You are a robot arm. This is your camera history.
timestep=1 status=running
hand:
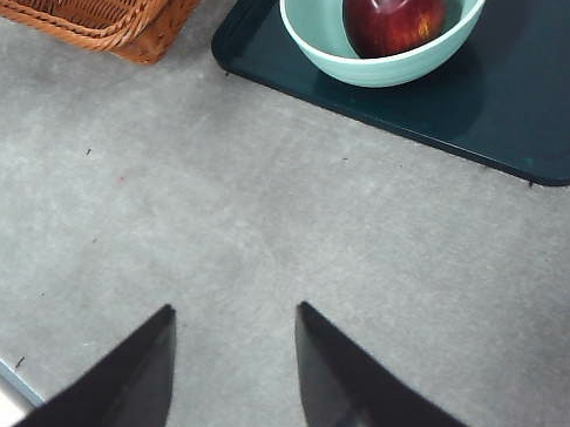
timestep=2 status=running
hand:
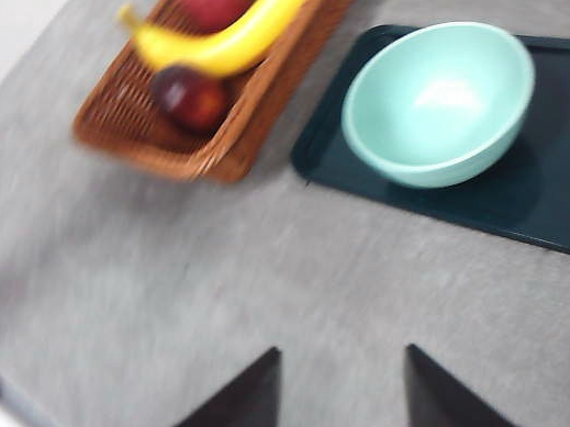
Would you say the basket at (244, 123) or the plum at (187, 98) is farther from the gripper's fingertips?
plum
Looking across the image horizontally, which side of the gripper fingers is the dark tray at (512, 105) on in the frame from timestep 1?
right
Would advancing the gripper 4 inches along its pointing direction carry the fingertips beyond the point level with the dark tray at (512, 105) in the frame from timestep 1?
nope
